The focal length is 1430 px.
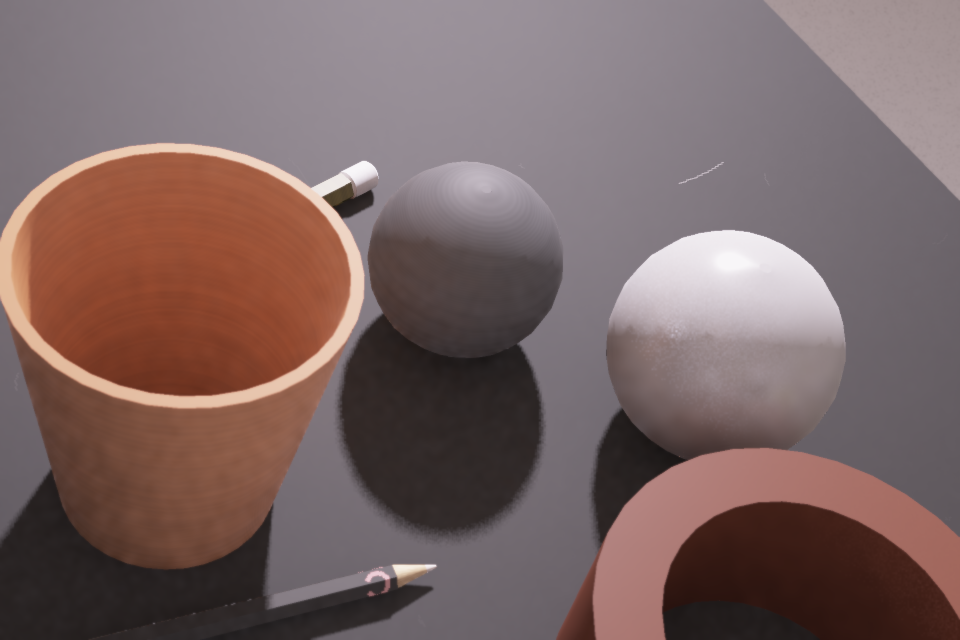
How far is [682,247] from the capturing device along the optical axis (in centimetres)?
39.3

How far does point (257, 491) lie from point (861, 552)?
152 millimetres

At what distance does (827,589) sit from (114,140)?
25.8 centimetres

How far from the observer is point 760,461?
36.0cm

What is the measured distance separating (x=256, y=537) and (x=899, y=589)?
16.4cm

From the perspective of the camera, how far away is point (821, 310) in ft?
1.25

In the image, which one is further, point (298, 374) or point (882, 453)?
point (882, 453)

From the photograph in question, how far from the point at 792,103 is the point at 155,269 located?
0.928 ft

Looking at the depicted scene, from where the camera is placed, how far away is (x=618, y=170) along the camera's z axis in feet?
1.64

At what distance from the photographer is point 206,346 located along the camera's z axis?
38.0cm

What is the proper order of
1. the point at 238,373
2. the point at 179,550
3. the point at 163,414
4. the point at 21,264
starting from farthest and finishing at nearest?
1. the point at 238,373
2. the point at 179,550
3. the point at 21,264
4. the point at 163,414

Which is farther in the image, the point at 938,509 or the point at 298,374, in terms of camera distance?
the point at 938,509

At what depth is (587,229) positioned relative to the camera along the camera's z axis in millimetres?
476

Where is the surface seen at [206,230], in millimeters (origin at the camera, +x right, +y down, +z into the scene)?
(-68, -22, 357)

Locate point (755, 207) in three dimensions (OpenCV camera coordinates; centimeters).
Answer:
(9.7, -4.0, 50.2)

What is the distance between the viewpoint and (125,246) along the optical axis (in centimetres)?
35.3

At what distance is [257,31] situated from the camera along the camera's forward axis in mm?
509
